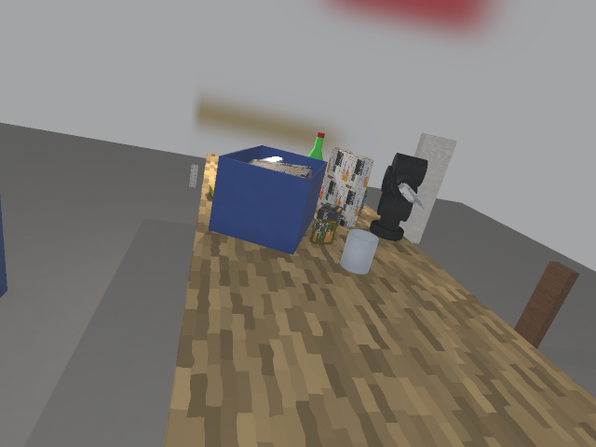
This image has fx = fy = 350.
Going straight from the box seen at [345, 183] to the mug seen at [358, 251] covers 42 cm.
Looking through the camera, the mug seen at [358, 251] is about 94 cm away.
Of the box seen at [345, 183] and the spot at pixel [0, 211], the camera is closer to the box seen at [345, 183].
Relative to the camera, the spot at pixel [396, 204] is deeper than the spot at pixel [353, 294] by 41 cm.
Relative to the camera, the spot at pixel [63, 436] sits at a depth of 115 cm.
